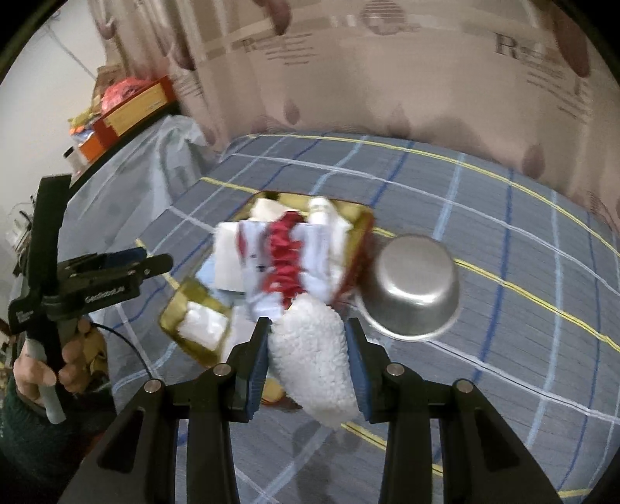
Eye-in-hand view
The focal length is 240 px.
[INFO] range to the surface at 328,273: 0.215 m
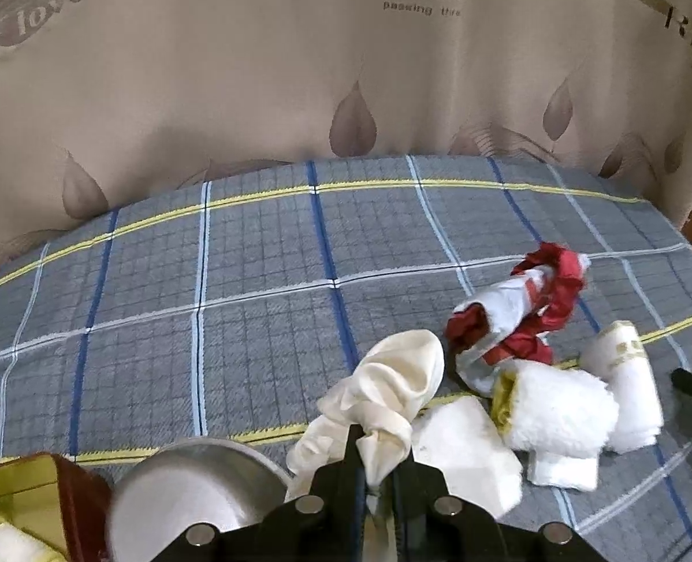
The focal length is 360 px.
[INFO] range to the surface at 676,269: 0.302 m
